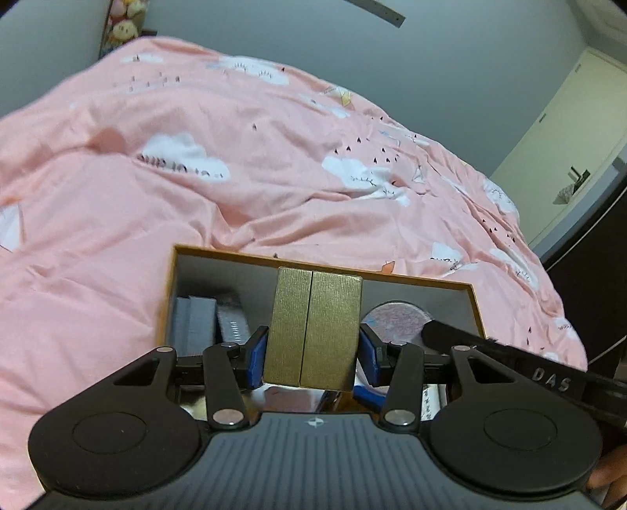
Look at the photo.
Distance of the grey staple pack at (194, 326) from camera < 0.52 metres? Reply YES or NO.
YES
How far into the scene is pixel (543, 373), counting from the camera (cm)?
Close to 14.8 centimetres.
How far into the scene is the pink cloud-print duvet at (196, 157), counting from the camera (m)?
Looks like 0.384 metres.
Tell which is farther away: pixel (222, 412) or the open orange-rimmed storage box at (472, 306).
the open orange-rimmed storage box at (472, 306)
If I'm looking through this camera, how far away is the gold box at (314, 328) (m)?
It's 0.127 metres away.
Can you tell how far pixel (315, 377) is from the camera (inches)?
It's about 4.6 inches away.
